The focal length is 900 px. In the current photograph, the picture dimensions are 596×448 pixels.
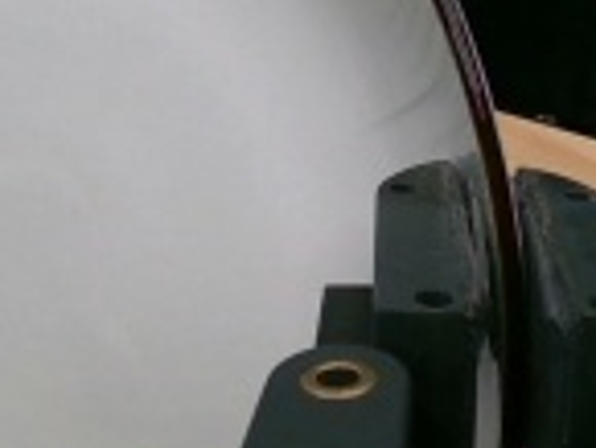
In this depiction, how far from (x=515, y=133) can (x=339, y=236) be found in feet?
1.385

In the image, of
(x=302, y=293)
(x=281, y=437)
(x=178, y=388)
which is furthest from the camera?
(x=178, y=388)

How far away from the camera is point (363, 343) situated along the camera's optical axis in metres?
0.082

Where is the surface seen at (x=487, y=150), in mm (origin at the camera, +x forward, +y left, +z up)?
(89, -19, 7)

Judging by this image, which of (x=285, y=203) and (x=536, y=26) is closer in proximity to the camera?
(x=285, y=203)

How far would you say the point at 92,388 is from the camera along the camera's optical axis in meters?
0.166

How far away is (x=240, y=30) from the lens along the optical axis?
0.130m

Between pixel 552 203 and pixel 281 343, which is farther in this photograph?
pixel 281 343

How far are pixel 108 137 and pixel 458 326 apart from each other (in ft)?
0.308

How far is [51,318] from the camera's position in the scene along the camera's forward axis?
0.555 feet

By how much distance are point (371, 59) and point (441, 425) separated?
2.05 inches

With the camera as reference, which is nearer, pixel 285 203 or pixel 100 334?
pixel 285 203

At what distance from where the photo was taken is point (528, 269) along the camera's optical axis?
8.7cm

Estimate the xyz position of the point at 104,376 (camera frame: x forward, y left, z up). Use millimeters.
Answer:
(164, 34, -27)

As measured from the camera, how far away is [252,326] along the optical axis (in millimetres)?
140

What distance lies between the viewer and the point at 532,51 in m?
1.553

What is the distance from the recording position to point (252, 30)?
0.421ft

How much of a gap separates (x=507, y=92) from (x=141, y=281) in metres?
1.549

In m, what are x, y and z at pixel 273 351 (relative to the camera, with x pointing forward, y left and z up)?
(0.137, 0.003, -0.019)

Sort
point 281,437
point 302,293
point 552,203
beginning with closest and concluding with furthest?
point 281,437 < point 552,203 < point 302,293

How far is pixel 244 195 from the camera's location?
0.139m

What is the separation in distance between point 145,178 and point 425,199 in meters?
0.068

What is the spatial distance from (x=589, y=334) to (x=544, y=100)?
1595mm
